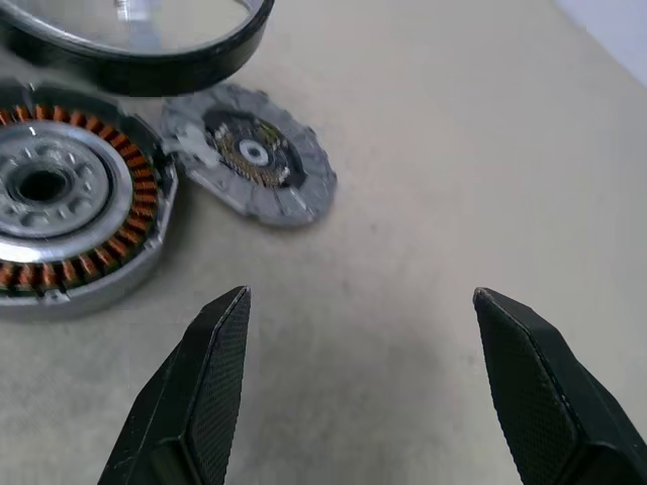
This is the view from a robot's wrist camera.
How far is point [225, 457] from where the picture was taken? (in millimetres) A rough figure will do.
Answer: 78 millimeters
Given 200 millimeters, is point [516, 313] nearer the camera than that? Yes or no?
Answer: yes
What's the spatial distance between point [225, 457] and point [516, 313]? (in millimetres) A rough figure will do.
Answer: 67 millimeters
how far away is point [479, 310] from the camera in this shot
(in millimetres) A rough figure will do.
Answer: 102 millimeters
